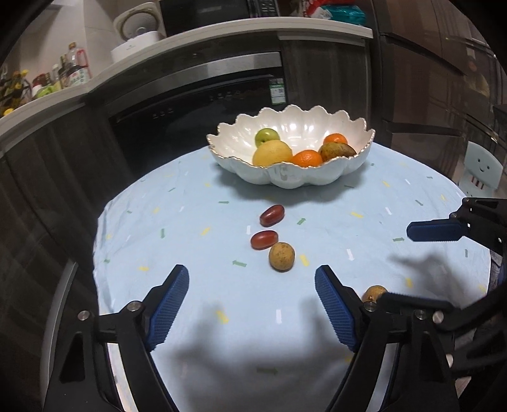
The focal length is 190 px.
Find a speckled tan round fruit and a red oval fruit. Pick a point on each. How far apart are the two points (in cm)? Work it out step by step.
Speckled tan round fruit: at (282, 255), depth ≈ 17.4 cm
Red oval fruit: at (275, 213), depth ≈ 22.9 cm
Gap across the image ≈ 3.8 cm
Depth gap = 22.9 - 17.4 = 5.5 cm
Total distance = √(gap across the image² + depth gap²) = √(3.8² + 5.5²) = 6.7 cm
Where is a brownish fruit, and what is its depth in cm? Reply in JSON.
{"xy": [330, 151], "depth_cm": 23.3}
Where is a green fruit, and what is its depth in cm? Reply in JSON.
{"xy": [265, 135], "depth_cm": 32.9}
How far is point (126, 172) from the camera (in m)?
0.602
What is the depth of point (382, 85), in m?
0.437
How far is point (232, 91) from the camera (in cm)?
49.4
